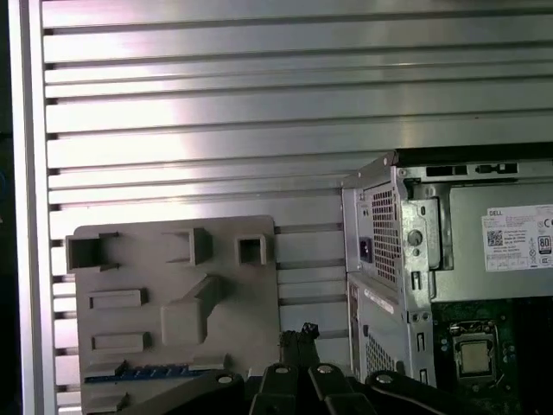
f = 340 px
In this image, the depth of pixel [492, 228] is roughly 0.228 m.
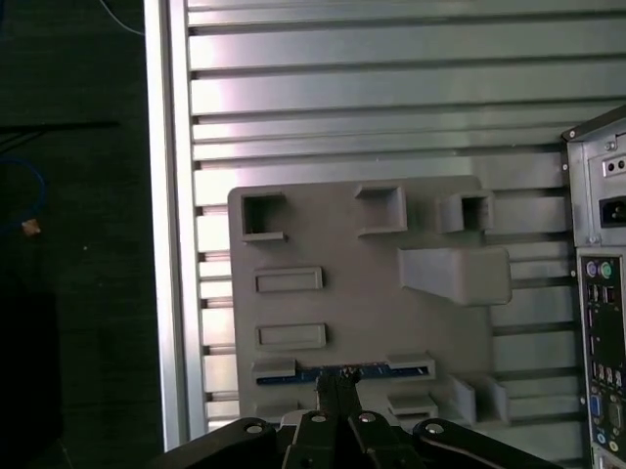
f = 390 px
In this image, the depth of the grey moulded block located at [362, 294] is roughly 0.326 m.
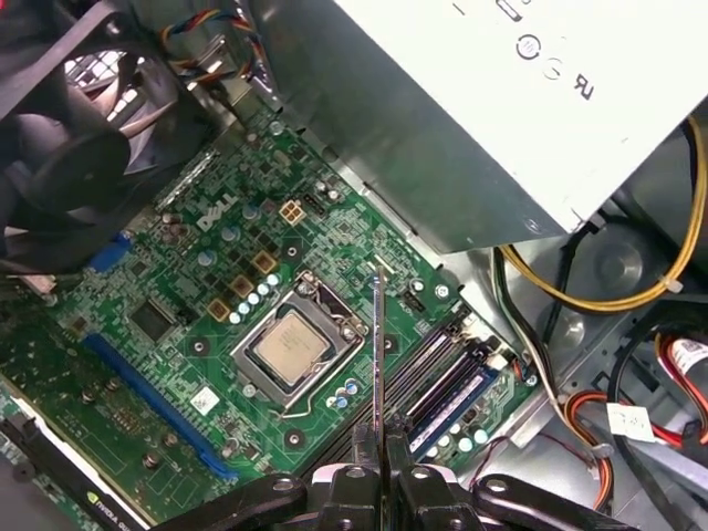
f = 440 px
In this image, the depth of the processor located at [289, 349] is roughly 0.243 m.
